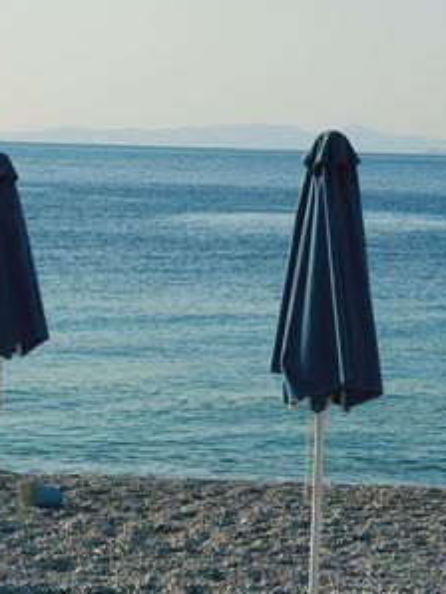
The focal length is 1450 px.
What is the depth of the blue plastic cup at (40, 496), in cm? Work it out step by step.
Opposite edges: (21, 492), (65, 499)
Real size ≈ 39.6 cm
Size in the image = √((65 − 21)² + (499 − 492)²) = 45 px
Distance from the camera = focal length × real size ÷ size in the image = 1450 × 39.6 ÷ 45 = 1276.0 cm
